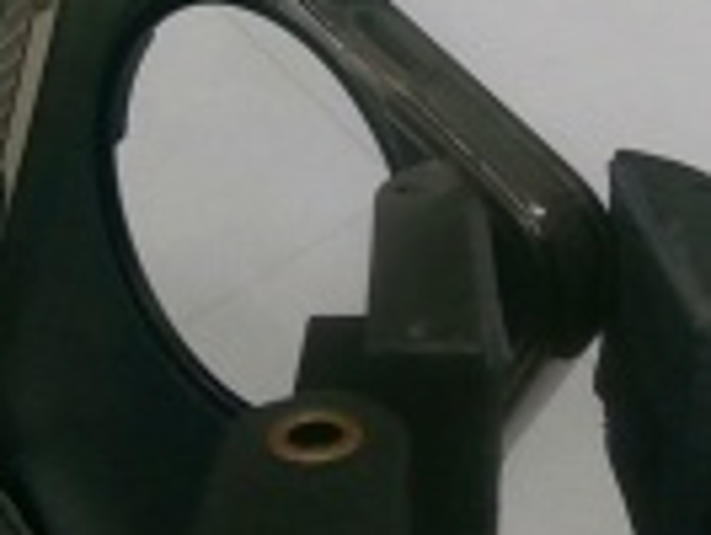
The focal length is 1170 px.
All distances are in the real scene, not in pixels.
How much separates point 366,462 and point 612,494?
0.734ft

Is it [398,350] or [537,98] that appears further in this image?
[537,98]

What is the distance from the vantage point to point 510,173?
101mm

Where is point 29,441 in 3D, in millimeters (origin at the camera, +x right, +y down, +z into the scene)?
(-49, 26, 183)

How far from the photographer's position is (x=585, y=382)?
30.0 cm

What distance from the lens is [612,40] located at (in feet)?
1.264

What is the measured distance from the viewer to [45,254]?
16.6 cm

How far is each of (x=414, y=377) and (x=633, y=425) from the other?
0.079 ft

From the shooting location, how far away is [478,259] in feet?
0.288

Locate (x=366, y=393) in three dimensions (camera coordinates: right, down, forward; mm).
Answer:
(1, 8, 77)

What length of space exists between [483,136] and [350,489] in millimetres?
46

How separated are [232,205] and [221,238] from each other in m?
0.014

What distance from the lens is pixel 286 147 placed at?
383 millimetres

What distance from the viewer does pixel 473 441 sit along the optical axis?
7.7cm

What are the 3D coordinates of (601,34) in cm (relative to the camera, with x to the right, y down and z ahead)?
(8.4, -7.9, 38.8)

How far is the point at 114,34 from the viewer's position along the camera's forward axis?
5.42 inches

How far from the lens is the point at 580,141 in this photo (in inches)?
14.09
